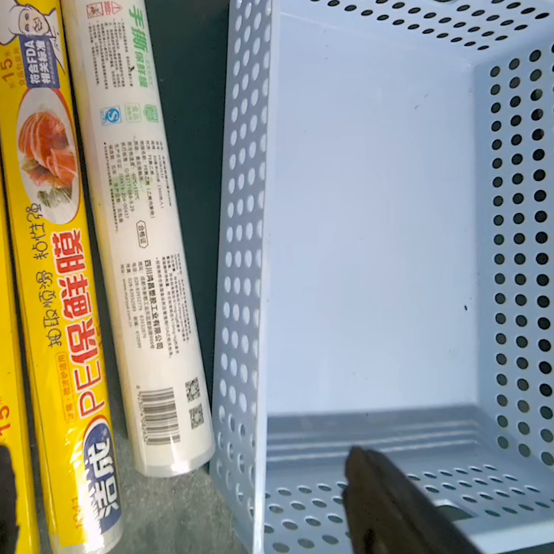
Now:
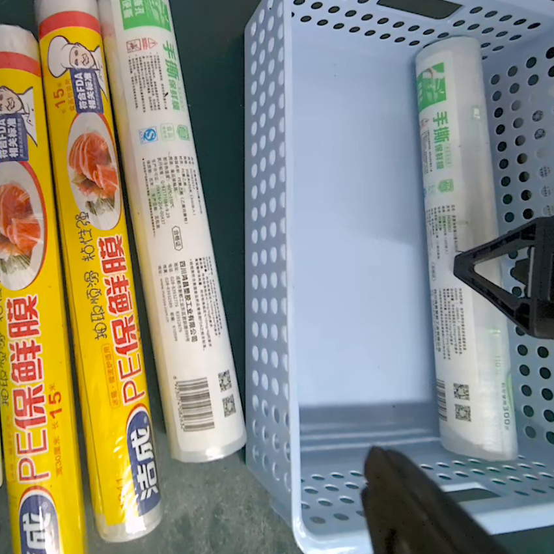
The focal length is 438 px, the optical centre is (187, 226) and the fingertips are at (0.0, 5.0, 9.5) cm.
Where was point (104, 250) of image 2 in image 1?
[59, 247]
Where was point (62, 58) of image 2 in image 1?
[11, 23]
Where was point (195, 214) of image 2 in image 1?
[163, 206]
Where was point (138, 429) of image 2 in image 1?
[96, 443]
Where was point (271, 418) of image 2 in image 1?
[238, 434]
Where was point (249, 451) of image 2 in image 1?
[214, 466]
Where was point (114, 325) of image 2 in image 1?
[70, 330]
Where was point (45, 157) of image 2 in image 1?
out of view
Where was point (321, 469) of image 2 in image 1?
[289, 481]
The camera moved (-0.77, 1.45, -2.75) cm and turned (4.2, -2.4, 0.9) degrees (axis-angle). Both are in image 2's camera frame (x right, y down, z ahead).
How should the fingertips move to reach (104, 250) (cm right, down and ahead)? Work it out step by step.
In image 1: (59, 247)
Lens distortion: small
Corrected for the turn = (59, 247) rotated by (-4.2, 2.4, -0.9) degrees = (79, 281)
Shift in y = 281 − 250 = 31 px
Pixels from centre = 281 − 226 = 55 px
Depth = (focal length × move down − pixels from centre × move ahead) / shift = (438 × 1.45 − 55 × (-2.75)) / 31 = (635.1 − (-151.25)) / 31 = 786.35 / 31 = 25.4 cm
Right of the camera = (x − centre x) × depth / focal length = (104 − 187) × 25.4 / 438 = -4.8 cm
Down from the camera = (y − centre y) × depth / focal length = (250 − 226) × 25.4 / 438 = 1.4 cm
Offset = (right, down, depth) − fingertips = (-4.8, 1.4, 25.4) − (0.0, 5.0, 9.5) = (-4.8, -3.6, 15.9) cm
Is that point where the fingertips would close? no
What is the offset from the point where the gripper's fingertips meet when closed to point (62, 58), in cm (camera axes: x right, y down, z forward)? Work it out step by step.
In image 1: (11, 23)
Lens distortion: small
Corrected for the turn = (11, 23) rotated by (-4.2, 2.4, -0.9) degrees = (34, 66)
Shift in x = 34 − 62 = -28 px
Pixels from centre = 34 − 187 = -153 px
Depth = (focal length × move right − pixels from centre × move ahead) / shift = (438 × (-0.77) − (-153) × (-2.75)) / (-28) = (-337.26 − 420.75) / (-28) = -758.01 / (-28) = 27.1 cm
Right of the camera ≈ -7.7 cm
Down from the camera ≈ -9.7 cm
Offset = (right, down, depth) − fingertips = (-7.7, -9.7, 27.1) − (0.0, 5.0, 9.5) = (-7.7, -14.7, 17.6) cm
Is that point where the fingertips would close? no
